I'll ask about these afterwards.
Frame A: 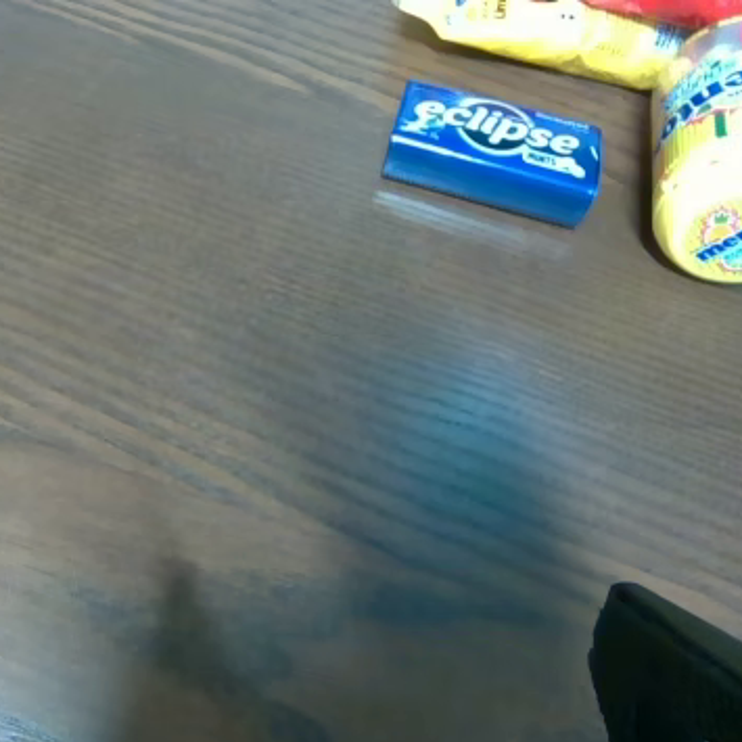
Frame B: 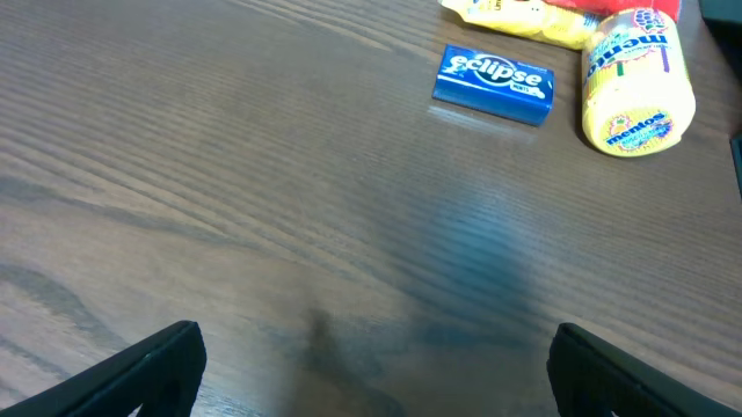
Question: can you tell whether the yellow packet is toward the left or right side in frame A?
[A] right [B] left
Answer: A

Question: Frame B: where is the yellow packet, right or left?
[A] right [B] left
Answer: A

